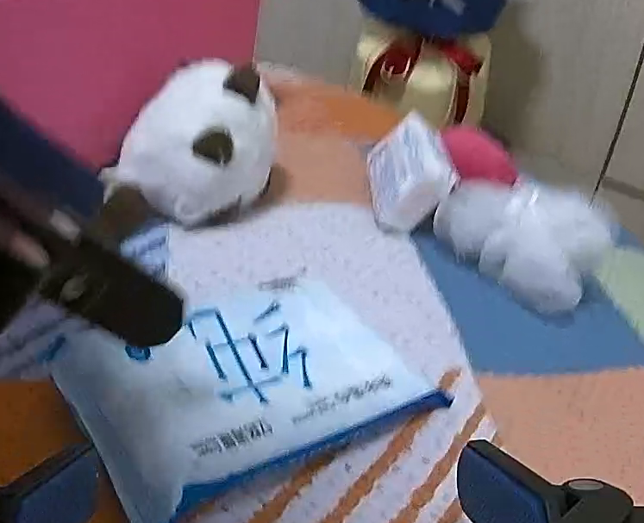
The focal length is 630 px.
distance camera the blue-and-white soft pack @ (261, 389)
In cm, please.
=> 19.6 centimetres
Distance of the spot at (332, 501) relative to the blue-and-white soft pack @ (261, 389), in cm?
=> 4.2 centimetres
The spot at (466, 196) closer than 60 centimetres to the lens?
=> yes
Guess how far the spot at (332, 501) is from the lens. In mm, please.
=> 190 millimetres
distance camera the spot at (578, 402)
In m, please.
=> 0.255 metres
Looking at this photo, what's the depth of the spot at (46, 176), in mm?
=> 178 millimetres
